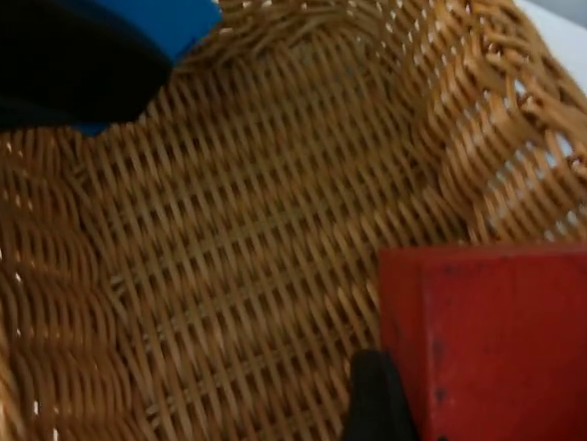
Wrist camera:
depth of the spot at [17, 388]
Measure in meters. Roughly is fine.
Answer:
The camera is 0.15m from the spot at [17, 388].
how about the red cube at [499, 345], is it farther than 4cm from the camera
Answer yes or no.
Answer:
Yes
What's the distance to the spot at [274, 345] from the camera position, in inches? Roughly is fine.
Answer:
8in.
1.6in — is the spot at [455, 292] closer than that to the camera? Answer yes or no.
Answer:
No
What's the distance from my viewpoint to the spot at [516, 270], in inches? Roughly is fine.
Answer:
It's 3in away.
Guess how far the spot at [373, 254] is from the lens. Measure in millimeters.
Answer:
Maybe 227mm.
